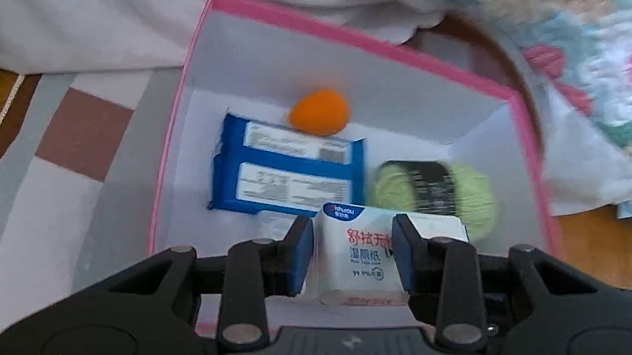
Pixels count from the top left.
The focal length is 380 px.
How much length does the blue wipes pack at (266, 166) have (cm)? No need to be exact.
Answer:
12 centimeters or so.
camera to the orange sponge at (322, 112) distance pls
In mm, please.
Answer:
296 millimeters or so.
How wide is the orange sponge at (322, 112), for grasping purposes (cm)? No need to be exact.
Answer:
Maybe 5 centimeters.
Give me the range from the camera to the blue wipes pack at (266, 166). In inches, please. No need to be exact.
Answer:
I'd estimate 11 inches.
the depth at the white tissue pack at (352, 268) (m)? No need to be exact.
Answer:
Around 0.14 meters.
